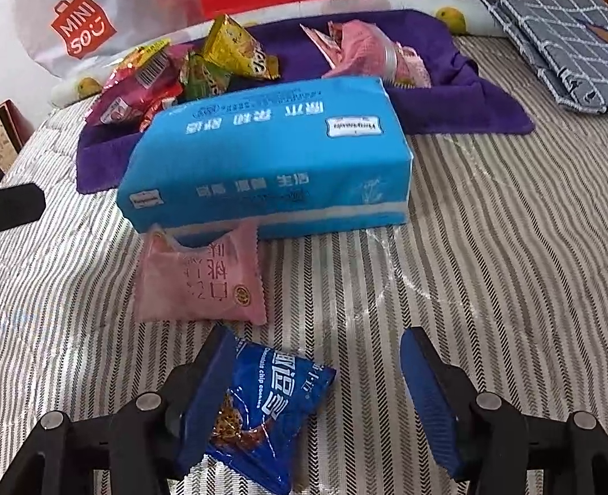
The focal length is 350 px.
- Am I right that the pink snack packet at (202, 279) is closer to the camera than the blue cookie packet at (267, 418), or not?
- No.
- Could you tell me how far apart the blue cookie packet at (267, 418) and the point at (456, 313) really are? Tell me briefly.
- Close to 4.0 inches.
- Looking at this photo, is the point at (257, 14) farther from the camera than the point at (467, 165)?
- Yes.
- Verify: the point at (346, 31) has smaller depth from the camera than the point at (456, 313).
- No.
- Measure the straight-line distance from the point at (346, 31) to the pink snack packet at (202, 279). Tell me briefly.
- Somewhere around 7.8 inches.
